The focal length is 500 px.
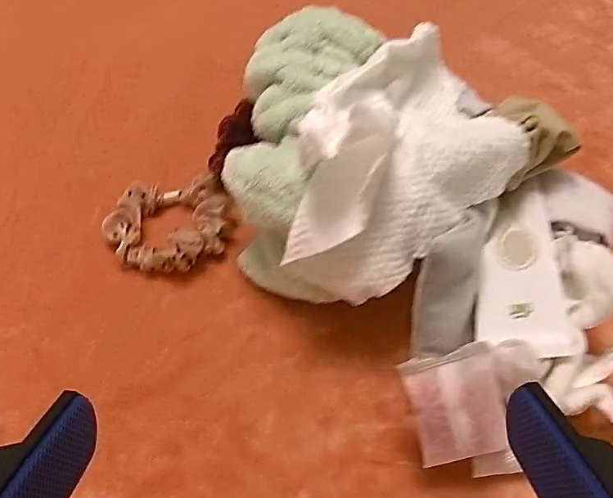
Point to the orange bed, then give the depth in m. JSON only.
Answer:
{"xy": [51, 121], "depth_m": 0.357}

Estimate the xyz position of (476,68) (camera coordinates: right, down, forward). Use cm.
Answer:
(15.3, -16.1, 41.2)

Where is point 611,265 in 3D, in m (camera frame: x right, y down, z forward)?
(0.154, 0.009, 0.221)

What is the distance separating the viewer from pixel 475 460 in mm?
208

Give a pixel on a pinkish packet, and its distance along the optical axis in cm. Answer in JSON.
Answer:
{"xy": [456, 407], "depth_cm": 19.1}

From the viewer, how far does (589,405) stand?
7.97 inches

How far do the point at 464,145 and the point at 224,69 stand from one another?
9.36 inches

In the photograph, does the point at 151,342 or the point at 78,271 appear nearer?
the point at 151,342

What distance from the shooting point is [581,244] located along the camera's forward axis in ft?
0.76

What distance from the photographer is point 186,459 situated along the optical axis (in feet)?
0.73

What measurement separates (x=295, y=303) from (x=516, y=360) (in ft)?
0.41

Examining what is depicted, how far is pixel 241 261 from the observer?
11.02 inches

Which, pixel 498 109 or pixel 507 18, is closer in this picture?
pixel 498 109

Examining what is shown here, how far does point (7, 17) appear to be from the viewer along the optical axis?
1.511ft

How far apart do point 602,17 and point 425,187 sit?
0.50 metres

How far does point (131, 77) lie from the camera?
1.272ft

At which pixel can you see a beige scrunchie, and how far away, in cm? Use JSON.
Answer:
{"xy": [169, 227], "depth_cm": 30.2}

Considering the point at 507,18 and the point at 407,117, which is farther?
the point at 507,18

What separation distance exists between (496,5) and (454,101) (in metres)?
0.32

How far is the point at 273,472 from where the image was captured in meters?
0.22
